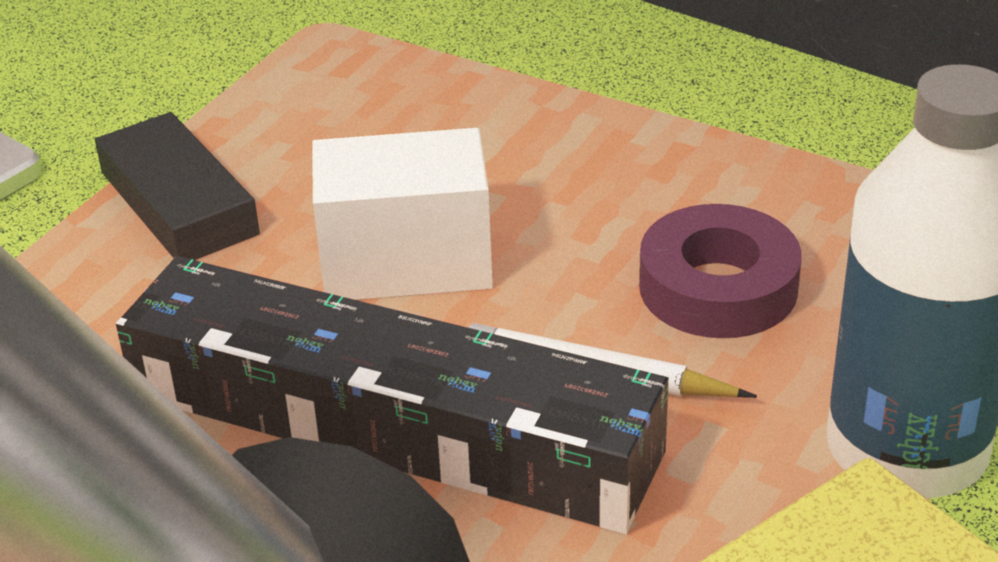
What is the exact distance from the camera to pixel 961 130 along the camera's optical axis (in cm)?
53.4

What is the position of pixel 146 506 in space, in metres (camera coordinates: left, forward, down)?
(0.088, 0.426, 0.056)

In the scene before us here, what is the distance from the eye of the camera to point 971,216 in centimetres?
54.5

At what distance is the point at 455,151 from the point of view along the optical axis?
0.70m

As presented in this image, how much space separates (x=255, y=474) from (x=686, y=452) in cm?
19.0

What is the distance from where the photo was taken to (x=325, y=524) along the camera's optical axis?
49.2 cm

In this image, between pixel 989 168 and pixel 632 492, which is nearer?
pixel 989 168

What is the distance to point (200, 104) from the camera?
2.742ft

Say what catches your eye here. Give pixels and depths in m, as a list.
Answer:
- bottle (925,296): 0.559 m

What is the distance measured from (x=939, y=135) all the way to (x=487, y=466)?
0.643 feet

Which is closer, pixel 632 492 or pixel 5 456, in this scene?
pixel 5 456

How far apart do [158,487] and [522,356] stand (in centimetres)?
21.8

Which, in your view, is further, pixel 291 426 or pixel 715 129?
pixel 715 129

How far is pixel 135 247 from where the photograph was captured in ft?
2.45

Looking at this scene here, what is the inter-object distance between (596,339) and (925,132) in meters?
0.19

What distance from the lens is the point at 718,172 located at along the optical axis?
77.7 cm

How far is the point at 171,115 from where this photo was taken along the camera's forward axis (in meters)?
0.79

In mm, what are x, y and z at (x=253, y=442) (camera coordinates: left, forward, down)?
(93, 648, 61)
